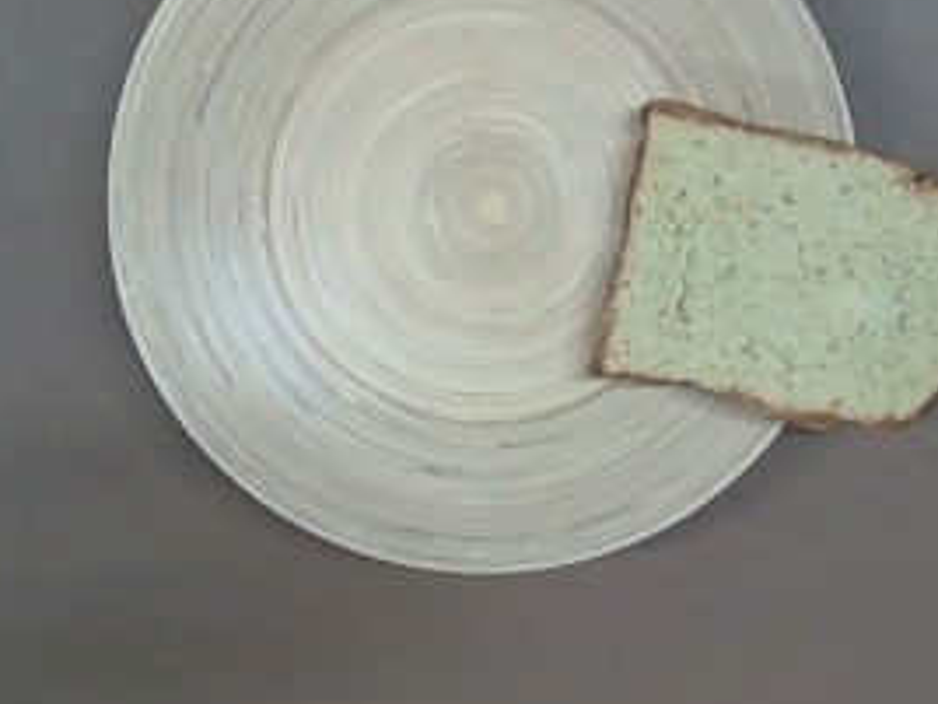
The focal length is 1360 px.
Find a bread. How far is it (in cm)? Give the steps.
Position in the image: (792, 278)
Opposite edges: (760, 413), (828, 141)
Size in the image = √((828 − 760)² + (413 − 141)²) = 280 px
True size ≈ 11.0 cm
Distance from the camera = focal length × true size ÷ size in the image = 1360 × 11.0 ÷ 280 = 53.4 cm
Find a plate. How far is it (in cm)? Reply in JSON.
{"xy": [390, 85], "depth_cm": 56.8}
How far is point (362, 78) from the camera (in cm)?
56.6
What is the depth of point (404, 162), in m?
0.574
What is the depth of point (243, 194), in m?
0.565
